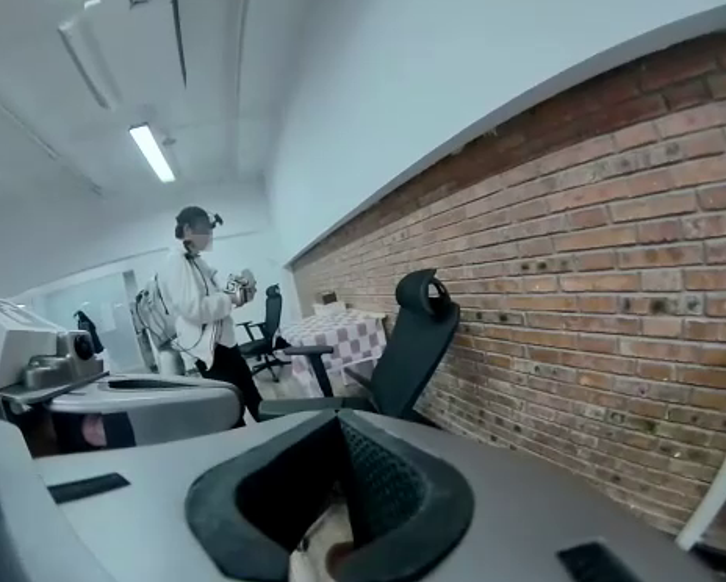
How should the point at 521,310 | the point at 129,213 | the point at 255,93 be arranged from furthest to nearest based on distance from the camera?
the point at 129,213
the point at 255,93
the point at 521,310

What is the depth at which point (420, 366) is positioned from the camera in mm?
763

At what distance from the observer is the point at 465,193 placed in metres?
0.85

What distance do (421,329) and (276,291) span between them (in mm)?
2486

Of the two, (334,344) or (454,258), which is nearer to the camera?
(454,258)

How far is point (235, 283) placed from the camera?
1.31 meters

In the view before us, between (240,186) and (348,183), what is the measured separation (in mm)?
3156

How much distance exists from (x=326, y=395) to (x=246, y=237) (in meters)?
3.31

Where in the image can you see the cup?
(312, 564)

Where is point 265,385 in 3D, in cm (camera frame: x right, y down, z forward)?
(-115.0, 113.4, 254.8)

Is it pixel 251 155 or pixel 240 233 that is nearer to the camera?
pixel 251 155

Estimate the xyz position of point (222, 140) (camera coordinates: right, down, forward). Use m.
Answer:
(-1.763, -1.978, 2.445)

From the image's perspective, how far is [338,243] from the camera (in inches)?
76.92

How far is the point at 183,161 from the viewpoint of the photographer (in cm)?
250.9

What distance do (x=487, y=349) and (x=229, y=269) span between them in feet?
12.34

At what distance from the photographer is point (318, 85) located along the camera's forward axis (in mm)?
1294

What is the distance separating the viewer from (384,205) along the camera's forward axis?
4.267ft

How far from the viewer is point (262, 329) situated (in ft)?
9.31
